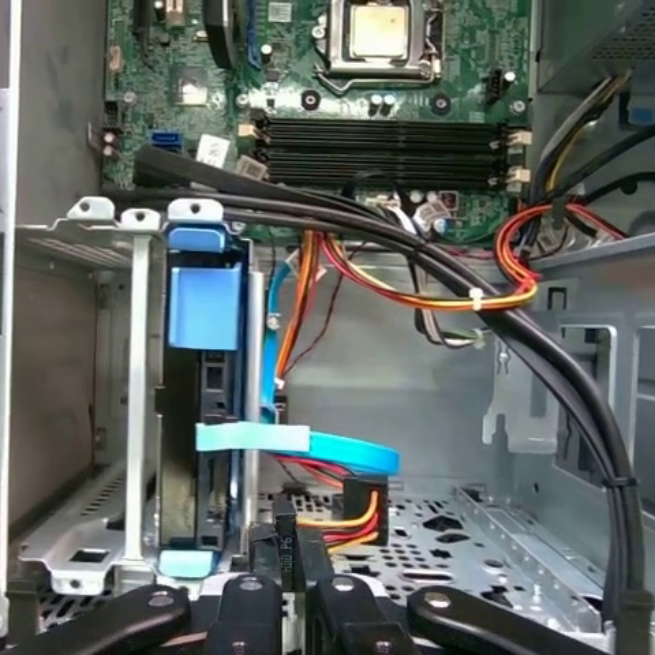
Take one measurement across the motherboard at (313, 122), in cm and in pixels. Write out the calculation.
Physical span ≈ 24.4 cm
Endpoints: (104, 122), (527, 122)
Span in pixels = 527 - 104 = 423 px
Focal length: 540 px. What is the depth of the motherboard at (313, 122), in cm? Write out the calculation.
Distance = focal length * physical span / span in pixels = 540 * 24.4 / 423 = 31.1 cm
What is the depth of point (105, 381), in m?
0.328
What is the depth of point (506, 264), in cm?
27.0
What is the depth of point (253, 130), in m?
0.295
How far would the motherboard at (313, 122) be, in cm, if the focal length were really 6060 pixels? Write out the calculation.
Distance = focal length * physical span / span in pixels = 6060 * 24.4 / 423 = 349.6 cm
